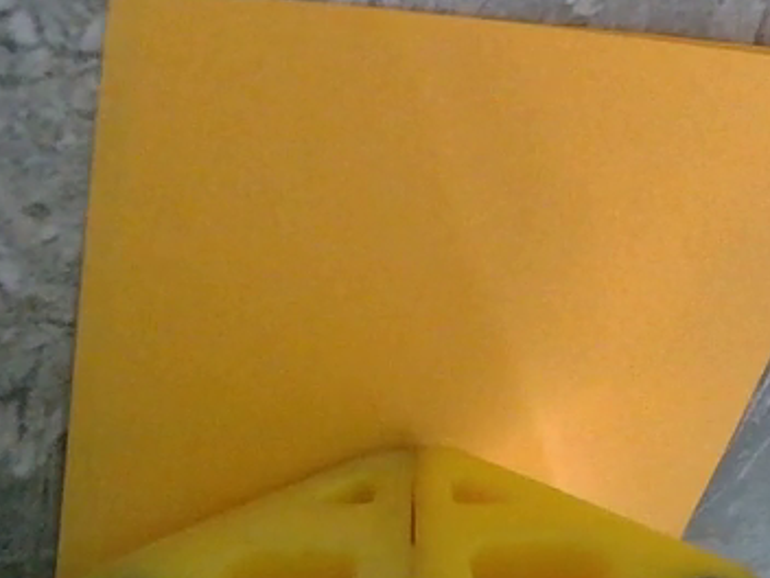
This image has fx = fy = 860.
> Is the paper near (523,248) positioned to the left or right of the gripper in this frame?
right
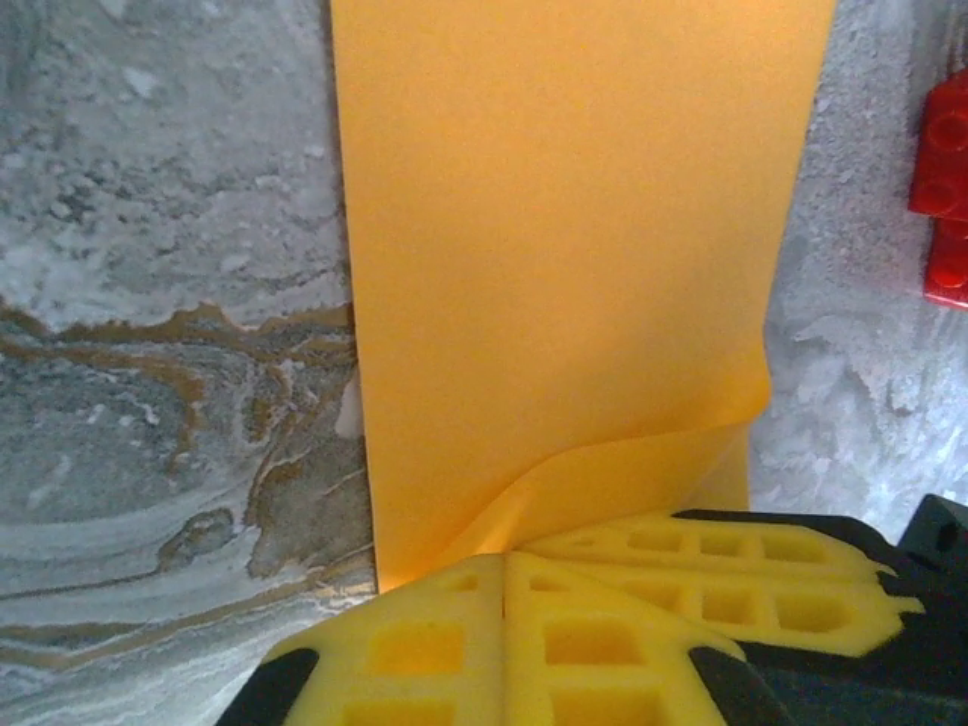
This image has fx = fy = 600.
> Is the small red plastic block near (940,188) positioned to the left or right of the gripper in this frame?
right
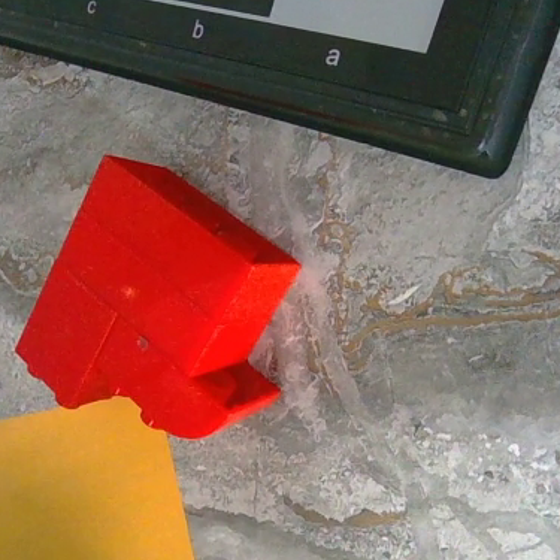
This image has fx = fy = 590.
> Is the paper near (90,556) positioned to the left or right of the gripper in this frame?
left
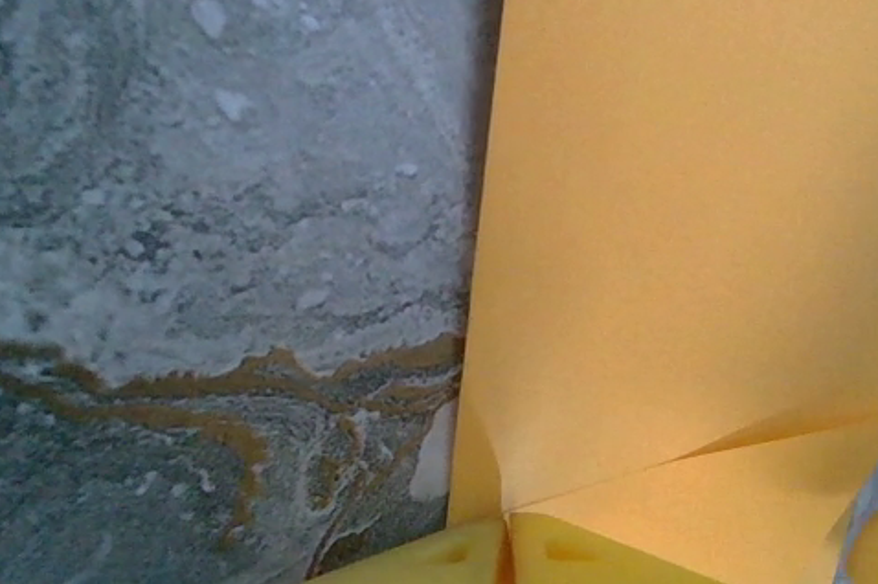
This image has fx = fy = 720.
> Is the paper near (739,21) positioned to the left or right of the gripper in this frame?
right
